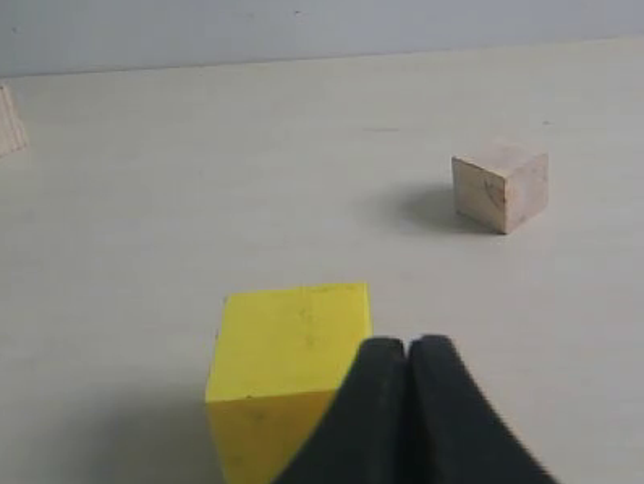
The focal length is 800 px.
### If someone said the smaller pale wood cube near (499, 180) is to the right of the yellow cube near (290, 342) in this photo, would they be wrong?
no

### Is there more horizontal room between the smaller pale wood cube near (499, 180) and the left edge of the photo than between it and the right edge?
yes

